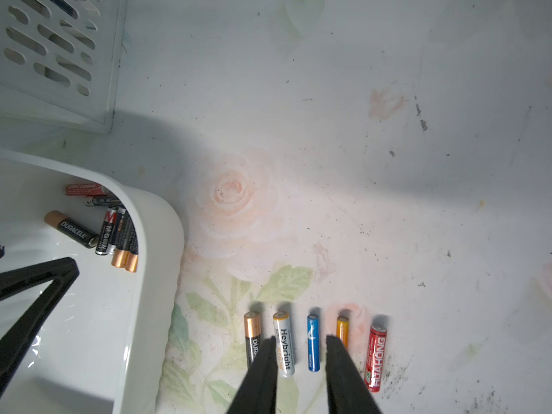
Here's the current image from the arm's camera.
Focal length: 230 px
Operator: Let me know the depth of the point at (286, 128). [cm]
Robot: 20.8cm
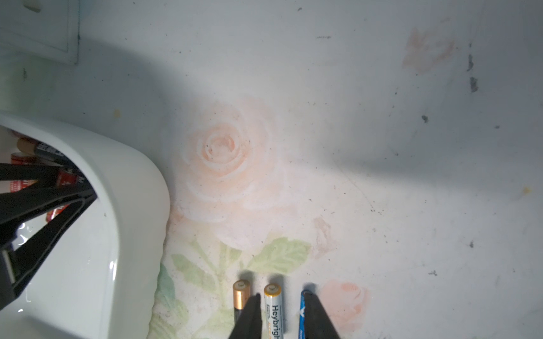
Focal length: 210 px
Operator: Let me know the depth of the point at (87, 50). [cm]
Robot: 17.3cm
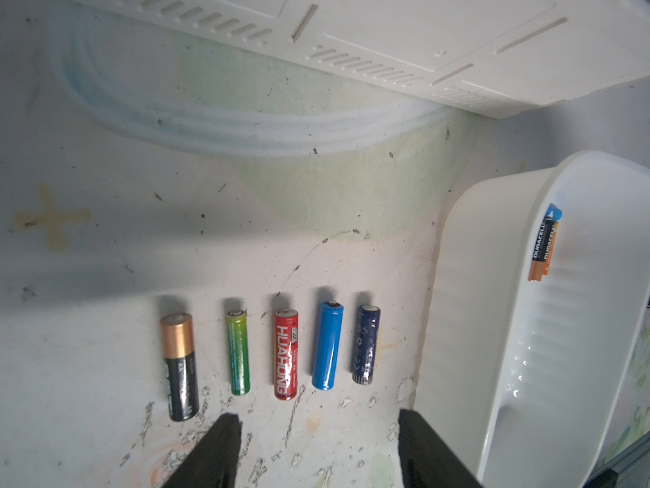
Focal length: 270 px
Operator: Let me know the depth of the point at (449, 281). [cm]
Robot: 18.2cm
